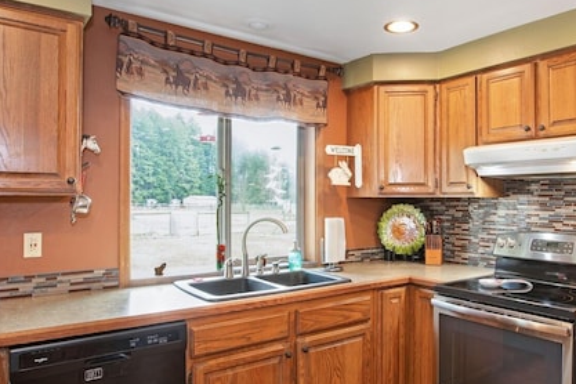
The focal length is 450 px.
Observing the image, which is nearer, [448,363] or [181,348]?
[181,348]

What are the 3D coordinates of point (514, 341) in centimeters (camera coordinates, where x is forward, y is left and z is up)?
(197, -106, -70)

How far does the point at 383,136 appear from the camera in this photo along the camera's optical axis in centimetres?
299

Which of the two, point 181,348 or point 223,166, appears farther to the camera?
point 223,166

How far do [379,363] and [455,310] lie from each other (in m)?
0.61

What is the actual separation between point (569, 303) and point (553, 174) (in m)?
0.87

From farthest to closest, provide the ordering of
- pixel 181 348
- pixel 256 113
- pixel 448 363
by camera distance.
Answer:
pixel 256 113, pixel 448 363, pixel 181 348

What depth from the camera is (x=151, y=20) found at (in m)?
2.56

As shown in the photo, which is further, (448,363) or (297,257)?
(297,257)

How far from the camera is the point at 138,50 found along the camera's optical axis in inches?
97.6

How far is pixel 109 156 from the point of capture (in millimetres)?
2457

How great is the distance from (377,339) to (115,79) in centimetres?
199

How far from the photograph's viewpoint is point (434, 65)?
289cm

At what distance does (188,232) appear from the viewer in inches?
108

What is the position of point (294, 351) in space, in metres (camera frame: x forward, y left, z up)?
(2.26, -0.04, -0.80)

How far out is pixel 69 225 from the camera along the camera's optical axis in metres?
2.35

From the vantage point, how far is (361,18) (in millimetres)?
2440

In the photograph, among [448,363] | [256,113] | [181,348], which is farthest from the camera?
[256,113]

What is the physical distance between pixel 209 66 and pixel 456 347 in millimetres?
2063

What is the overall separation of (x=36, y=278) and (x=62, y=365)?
26.8 inches

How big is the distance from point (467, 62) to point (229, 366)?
2.18 meters

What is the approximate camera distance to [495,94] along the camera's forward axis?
2.55 m

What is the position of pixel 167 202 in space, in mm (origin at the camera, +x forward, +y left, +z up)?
(2691, 670, -62)
